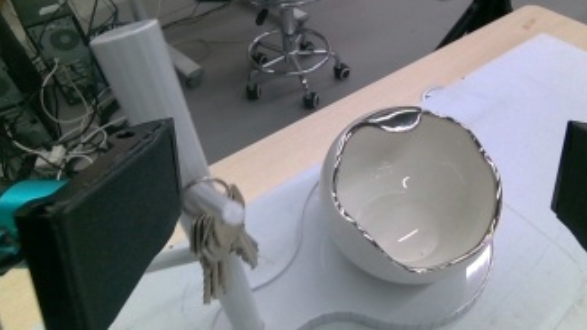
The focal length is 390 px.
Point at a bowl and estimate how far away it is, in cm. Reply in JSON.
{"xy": [411, 192], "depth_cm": 35.2}
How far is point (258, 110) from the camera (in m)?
1.48
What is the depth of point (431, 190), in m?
0.34
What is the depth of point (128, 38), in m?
0.11
